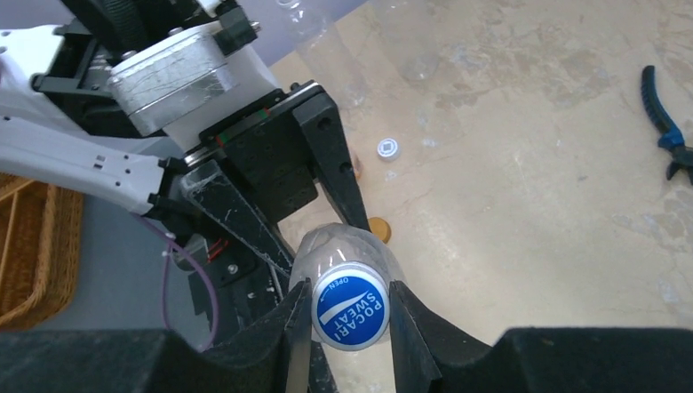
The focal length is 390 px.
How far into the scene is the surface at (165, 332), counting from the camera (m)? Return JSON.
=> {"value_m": 0.035}
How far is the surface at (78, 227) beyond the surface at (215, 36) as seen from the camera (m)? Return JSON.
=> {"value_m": 0.583}
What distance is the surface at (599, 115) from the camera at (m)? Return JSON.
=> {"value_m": 0.456}
